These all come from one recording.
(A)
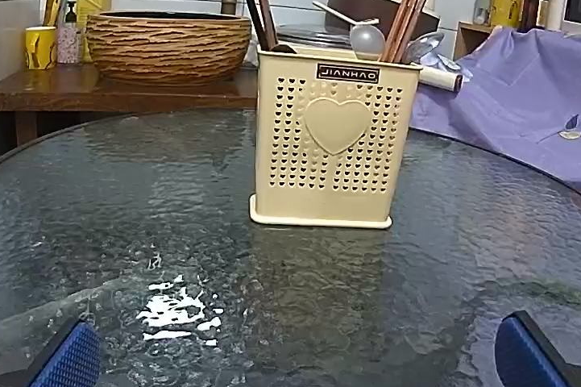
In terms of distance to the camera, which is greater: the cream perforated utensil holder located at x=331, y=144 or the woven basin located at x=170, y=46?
woven basin
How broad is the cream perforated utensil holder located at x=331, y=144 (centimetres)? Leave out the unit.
13.1
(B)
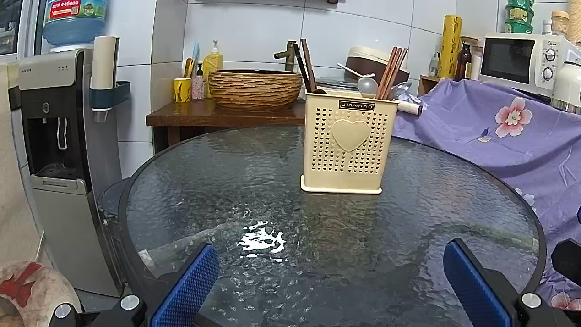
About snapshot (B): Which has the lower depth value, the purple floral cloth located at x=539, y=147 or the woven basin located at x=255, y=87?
purple floral cloth
